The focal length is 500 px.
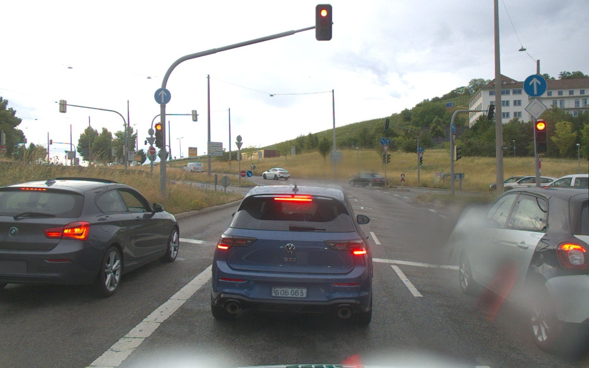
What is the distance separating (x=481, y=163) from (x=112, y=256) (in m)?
72.7

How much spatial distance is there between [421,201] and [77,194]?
24.4 meters

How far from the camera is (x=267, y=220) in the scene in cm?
499

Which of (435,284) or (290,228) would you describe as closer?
(290,228)

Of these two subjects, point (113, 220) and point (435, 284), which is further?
point (435, 284)

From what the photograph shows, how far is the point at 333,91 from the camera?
68.2 m

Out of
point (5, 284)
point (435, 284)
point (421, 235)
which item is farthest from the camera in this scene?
point (421, 235)

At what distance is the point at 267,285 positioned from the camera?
4685 millimetres

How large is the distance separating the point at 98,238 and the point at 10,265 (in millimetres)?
960

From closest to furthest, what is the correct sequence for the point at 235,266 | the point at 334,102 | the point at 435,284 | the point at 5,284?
1. the point at 235,266
2. the point at 5,284
3. the point at 435,284
4. the point at 334,102

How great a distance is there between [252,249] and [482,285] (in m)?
3.76

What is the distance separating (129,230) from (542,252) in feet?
17.0

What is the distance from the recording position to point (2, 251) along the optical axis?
5618 millimetres

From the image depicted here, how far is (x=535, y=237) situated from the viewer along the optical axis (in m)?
5.18

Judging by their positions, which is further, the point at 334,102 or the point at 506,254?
the point at 334,102

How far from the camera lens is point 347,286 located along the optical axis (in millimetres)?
4793

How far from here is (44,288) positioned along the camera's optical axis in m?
6.07

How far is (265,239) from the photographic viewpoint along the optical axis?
4896 millimetres

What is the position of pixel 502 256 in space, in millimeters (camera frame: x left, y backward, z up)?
(-2416, -5899, -853)

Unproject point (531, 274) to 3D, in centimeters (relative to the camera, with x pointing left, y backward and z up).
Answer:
(-242, -517, -93)

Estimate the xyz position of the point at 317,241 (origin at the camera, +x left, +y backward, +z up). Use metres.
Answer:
(-0.18, -4.83, -0.56)

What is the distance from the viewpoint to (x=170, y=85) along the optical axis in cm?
1801

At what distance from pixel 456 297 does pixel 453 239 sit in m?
7.42
